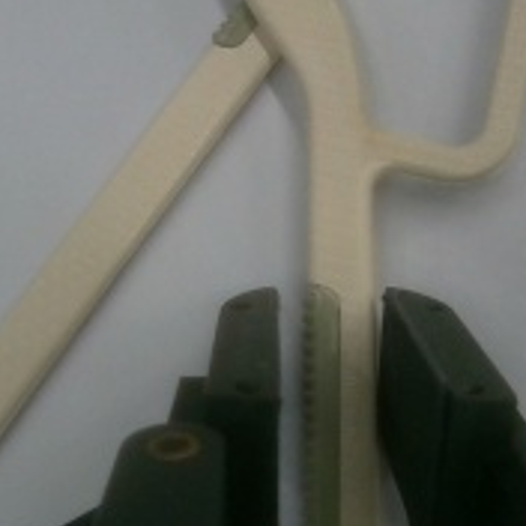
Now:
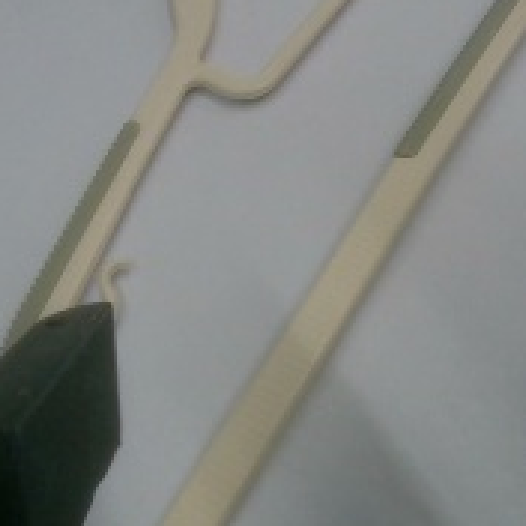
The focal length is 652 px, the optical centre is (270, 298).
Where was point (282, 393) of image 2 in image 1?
[9, 381]
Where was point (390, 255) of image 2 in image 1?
[191, 183]
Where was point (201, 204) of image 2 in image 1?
out of view
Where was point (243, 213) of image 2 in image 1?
out of view
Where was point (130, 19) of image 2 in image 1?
out of view
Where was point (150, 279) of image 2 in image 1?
out of view
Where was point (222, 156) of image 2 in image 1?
out of view
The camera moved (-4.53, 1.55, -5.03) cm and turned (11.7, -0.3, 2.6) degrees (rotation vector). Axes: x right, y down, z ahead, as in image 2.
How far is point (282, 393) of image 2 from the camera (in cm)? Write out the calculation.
Match in image 1: (9, 381)
Lens distortion: small
With the camera's turn undone = (9, 381) rotated by (-11.7, 0.3, -2.6) degrees = (7, 534)
Shift in x = 7 - 282 = -275 px
Pixels from centre = 7 - 270 = -263 px
Depth = (focal length * move right - pixels from centre * move ahead) / shift = (652 * (-4.53) - (-263) * (-5.03)) / (-275) = (-2953.56 - 1322.89) / (-275) = -4276.45 / (-275) = 15.6 cm
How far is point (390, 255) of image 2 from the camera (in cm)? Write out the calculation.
Match in image 1: (191, 183)
Lens distortion: small
With the camera's turn undone = (191, 183) rotated by (-11.7, 0.3, -2.6) degrees = (194, 321)
Shift in x = 194 - 390 = -196 px
Pixels from centre = 194 - 270 = -76 px
Depth = (focal length * move right - pixels from centre * move ahead) / shift = (652 * (-4.53) - (-76) * (-5.03)) / (-196) = (-2953.56 - 382.28) / (-196) = -3335.84 / (-196) = 17.0 cm
